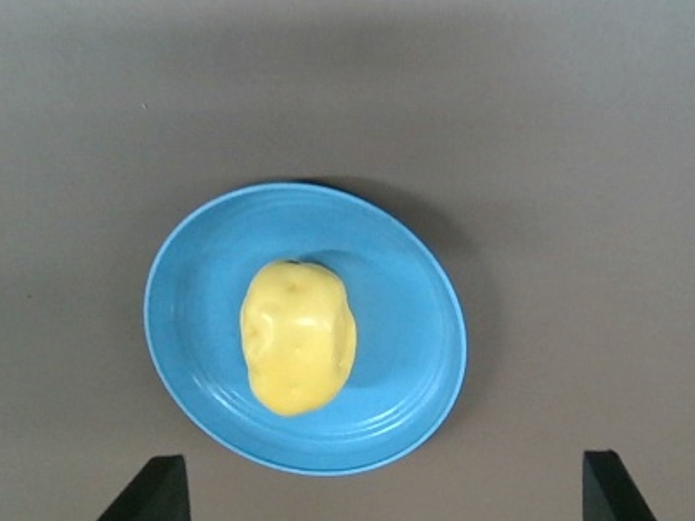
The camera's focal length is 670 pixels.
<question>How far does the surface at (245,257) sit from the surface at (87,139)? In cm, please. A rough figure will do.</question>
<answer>12</answer>
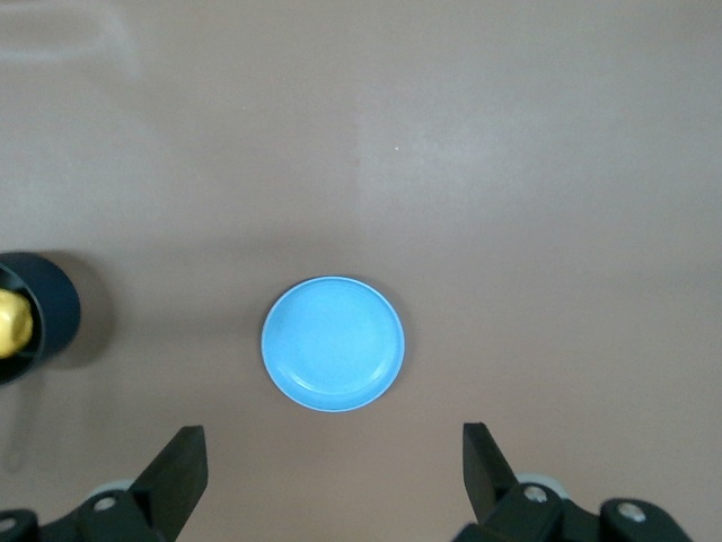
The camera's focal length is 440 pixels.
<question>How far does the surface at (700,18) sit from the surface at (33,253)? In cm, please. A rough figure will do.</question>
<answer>95</answer>
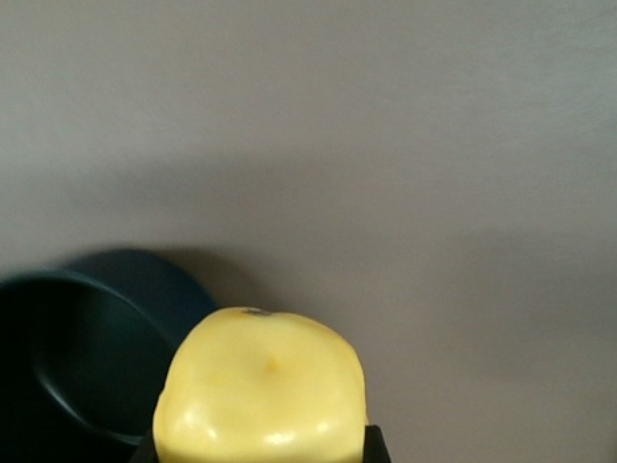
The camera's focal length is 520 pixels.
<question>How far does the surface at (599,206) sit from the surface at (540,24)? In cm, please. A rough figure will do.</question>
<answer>11</answer>
